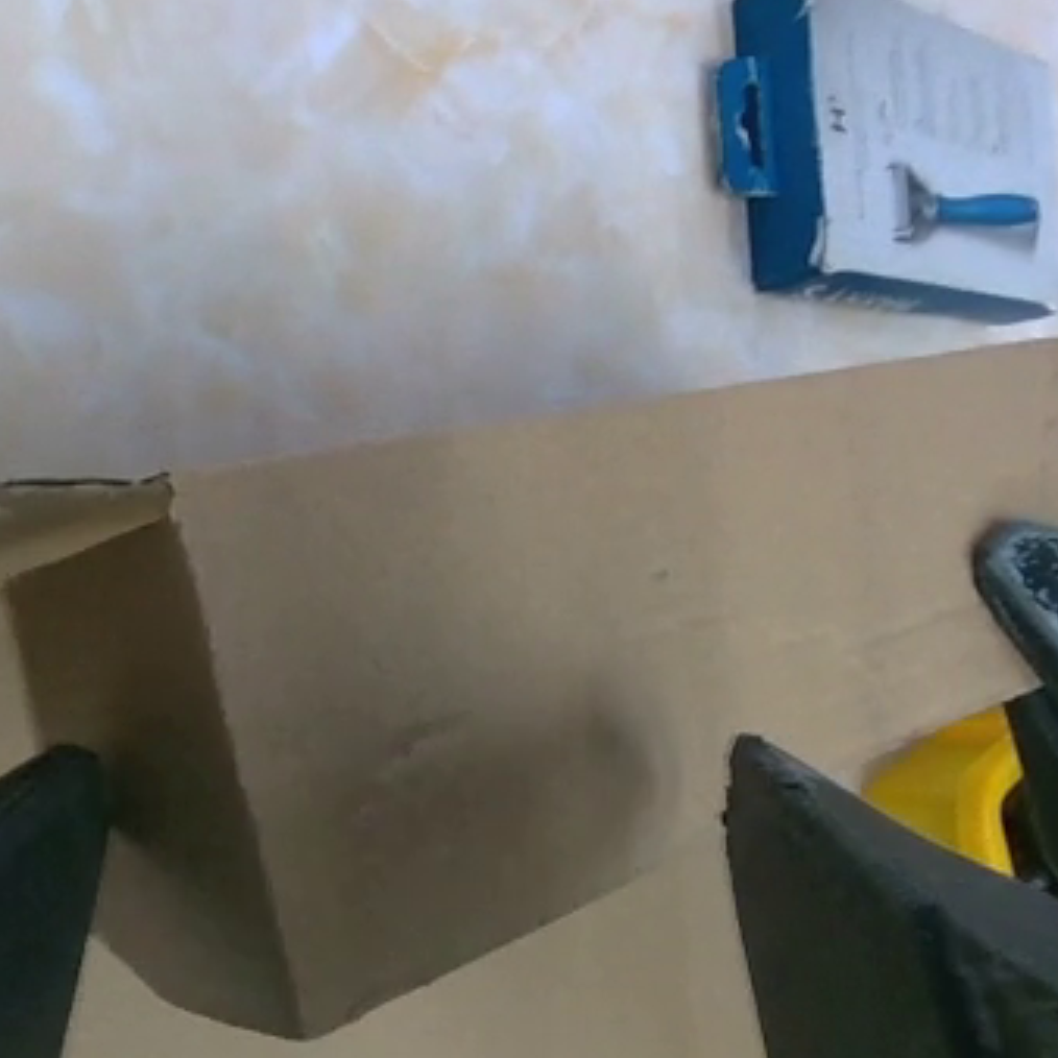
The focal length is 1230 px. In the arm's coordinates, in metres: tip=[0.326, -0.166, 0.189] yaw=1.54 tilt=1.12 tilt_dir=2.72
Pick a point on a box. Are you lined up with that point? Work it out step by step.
Box: at (856, 104)
Where the gripper would land if it went straight down: (408, 772)
Gap right in the picture ≈ 0.307 m
Gap up in the picture ≈ 0.246 m
Picture right, in the arm's axes = (cos(yaw), sin(yaw)) = (cos(1.54), sin(1.54)) = (0.031, 1.000)
Picture up, in the arm's axes = (-sin(yaw), cos(yaw)) = (-1.000, 0.031)
Move = gap right · picture right + gap up · picture up = 0.307 · (0.031, 1.000) + 0.246 · (-1.000, 0.031) = (-0.236, 0.315) m
New position = tip + move = (0.326, -0.166) + (-0.236, 0.315) = (0.090, 0.149) m
Length of the move = √((-0.236)² + 0.315²) = 0.394 m
Lined up (within 0.02 m)? 0.394 ≥ 0.02, so no
